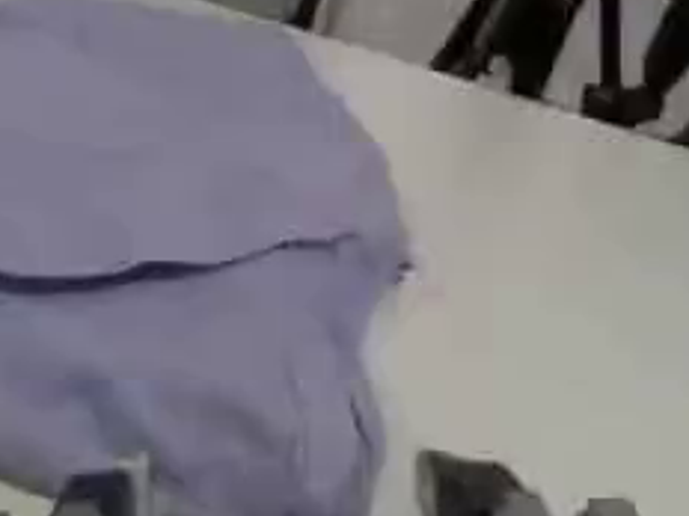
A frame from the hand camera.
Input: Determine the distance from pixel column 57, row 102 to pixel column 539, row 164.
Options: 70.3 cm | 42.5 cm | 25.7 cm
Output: 25.7 cm
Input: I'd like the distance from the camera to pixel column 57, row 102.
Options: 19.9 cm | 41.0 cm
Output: 41.0 cm
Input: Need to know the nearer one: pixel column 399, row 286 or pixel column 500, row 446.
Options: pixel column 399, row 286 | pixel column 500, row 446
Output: pixel column 500, row 446
